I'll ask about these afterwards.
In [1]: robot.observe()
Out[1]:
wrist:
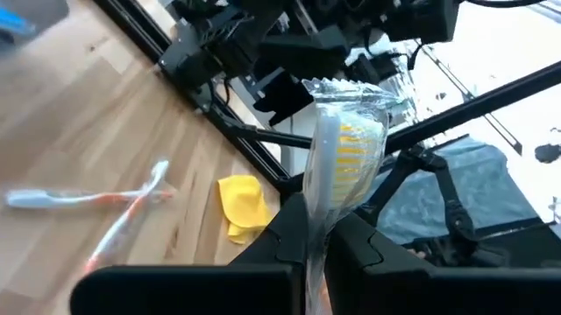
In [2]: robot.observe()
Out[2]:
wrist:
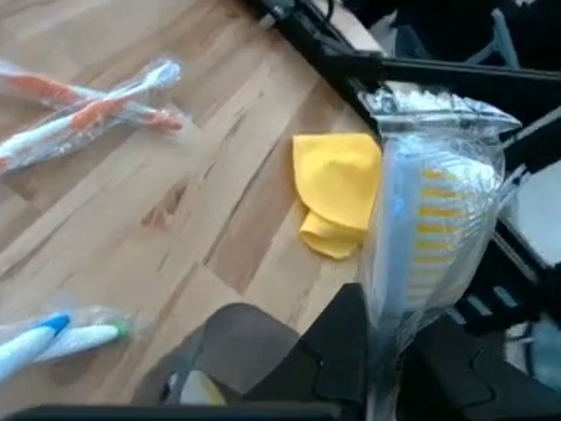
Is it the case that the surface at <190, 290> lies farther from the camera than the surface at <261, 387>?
yes

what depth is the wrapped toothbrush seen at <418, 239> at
7.5 cm

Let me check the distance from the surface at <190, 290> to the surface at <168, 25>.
24.1 cm

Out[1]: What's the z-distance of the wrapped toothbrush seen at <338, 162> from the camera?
7.6 cm

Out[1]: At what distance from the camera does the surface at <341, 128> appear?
7.6 cm

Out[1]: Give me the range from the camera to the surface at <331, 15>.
26.9 cm

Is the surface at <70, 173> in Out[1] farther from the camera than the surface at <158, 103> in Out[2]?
no

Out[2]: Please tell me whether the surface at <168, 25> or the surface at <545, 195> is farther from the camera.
the surface at <545, 195>

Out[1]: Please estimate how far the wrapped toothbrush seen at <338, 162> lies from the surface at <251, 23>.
46.7 cm

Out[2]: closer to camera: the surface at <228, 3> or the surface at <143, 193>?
the surface at <143, 193>

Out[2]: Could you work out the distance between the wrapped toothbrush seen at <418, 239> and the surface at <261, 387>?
3.4 cm

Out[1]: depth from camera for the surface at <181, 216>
42.4 cm

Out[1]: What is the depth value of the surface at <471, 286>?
3.5 cm

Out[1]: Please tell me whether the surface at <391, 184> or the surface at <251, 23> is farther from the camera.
the surface at <391, 184>

